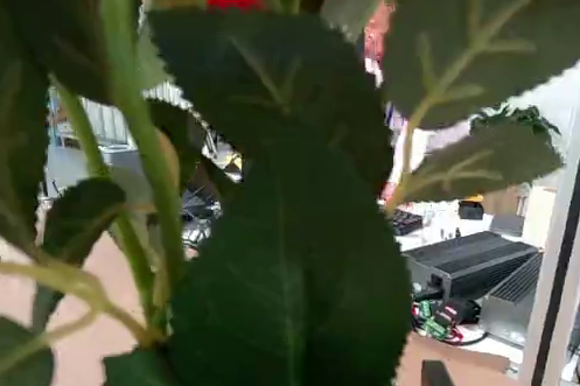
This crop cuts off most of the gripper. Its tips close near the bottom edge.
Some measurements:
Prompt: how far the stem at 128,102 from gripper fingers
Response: 0.110m.

